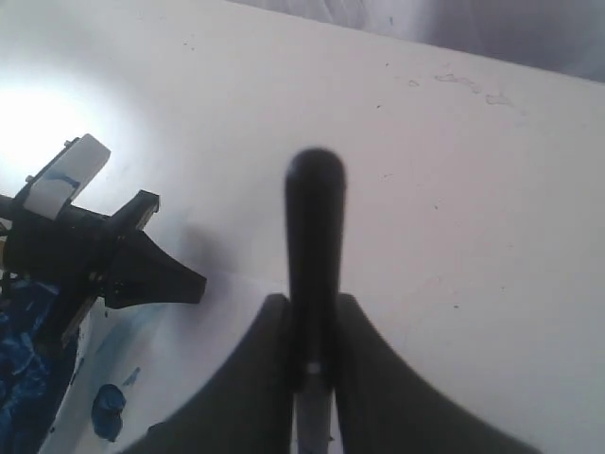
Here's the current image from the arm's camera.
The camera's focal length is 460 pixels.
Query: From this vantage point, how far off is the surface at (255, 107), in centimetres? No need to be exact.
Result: 48 cm
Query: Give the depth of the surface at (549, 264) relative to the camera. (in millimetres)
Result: 289 mm
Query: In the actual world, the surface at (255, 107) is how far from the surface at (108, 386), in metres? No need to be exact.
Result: 0.29 m
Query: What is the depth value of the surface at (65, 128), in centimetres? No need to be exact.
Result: 64 cm
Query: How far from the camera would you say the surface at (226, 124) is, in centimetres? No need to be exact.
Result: 49 cm
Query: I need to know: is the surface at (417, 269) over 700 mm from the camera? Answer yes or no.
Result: no
